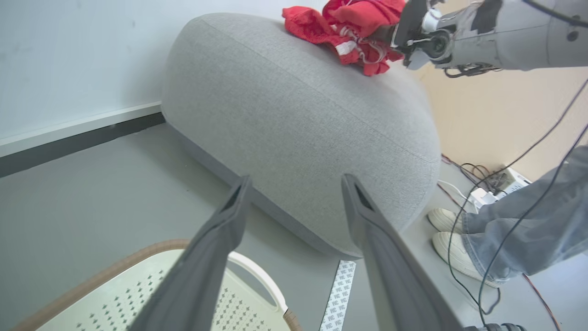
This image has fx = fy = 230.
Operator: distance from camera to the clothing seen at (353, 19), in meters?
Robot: 0.373m.
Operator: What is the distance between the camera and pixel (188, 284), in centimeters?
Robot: 6.1cm.
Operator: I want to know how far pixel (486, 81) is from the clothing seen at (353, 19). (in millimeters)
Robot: 1145mm.
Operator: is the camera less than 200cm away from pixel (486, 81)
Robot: Yes.
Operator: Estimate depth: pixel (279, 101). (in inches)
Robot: 14.5in.
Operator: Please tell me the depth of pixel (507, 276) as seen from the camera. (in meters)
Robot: 0.617m.
